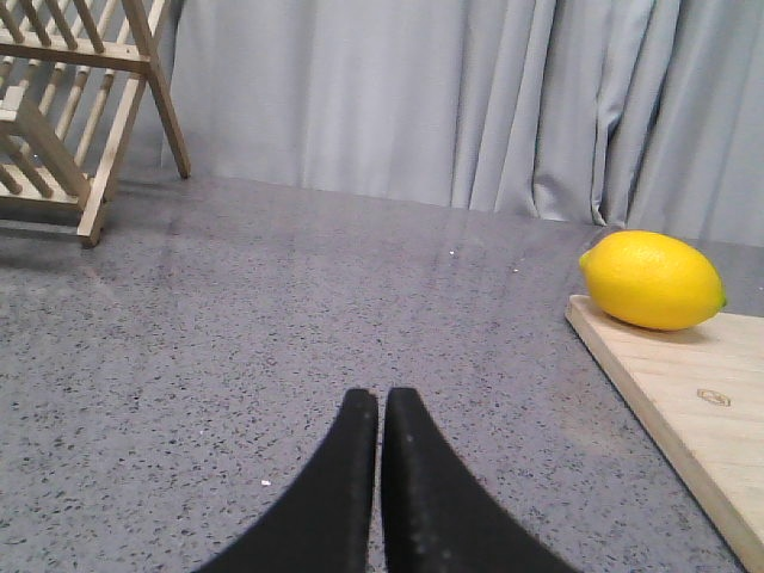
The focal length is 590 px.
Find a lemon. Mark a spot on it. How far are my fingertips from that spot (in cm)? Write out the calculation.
Where the fingertips would meet: pixel (380, 429), depth ≈ 11.6 cm
Lemon: pixel (648, 279), depth ≈ 37.5 cm
Ahead = object depth - fingertip depth = 37.5 - 11.6 = 25.9 cm
Right of the fingertips ≈ 16.9 cm
Down from the fingertips ≈ -2.2 cm
Straight-line distance = √(ahead² + right² + down²) = √(25.9² + 16.9² + (-2.2)²) = 31.0 cm
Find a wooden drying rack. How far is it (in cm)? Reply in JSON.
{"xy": [41, 30], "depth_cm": 50.2}
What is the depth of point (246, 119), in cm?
74.0
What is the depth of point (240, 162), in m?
0.760
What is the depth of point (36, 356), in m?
0.306
